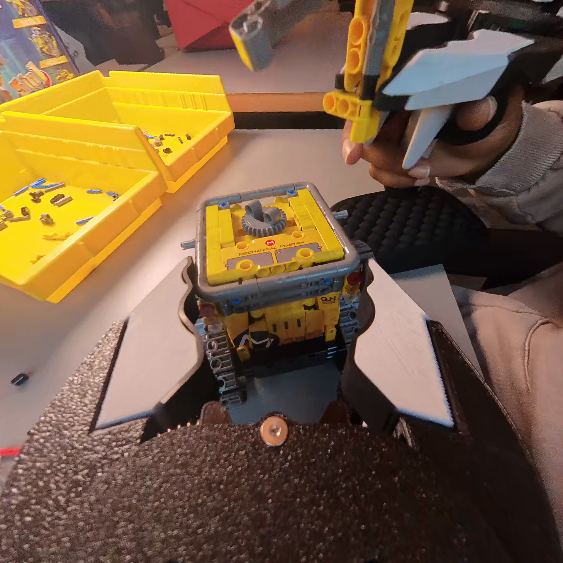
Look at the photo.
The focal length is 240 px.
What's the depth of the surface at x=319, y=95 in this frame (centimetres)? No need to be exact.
45 cm.
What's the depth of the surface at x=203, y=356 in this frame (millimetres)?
73 mm.
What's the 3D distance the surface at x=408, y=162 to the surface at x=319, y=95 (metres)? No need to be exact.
0.41 m.
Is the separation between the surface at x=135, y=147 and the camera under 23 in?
Yes.
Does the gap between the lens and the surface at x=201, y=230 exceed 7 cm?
Yes.
